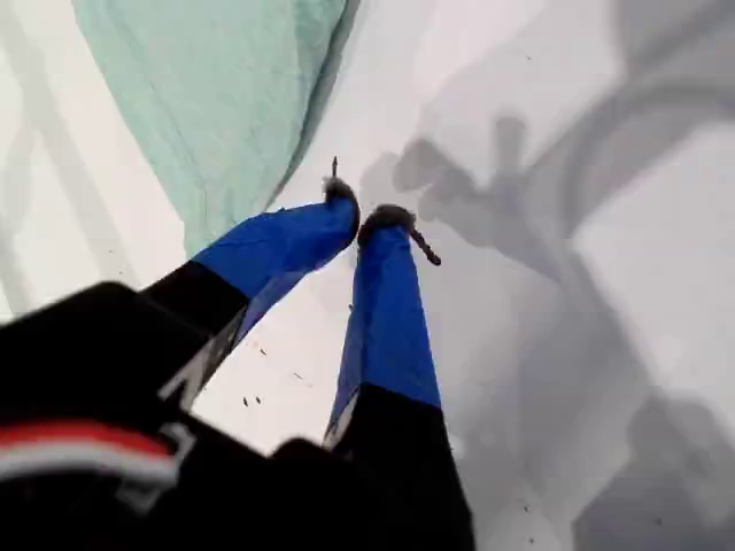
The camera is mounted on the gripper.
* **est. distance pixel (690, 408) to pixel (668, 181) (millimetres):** 60
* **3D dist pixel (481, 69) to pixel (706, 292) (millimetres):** 81
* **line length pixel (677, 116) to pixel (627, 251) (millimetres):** 35
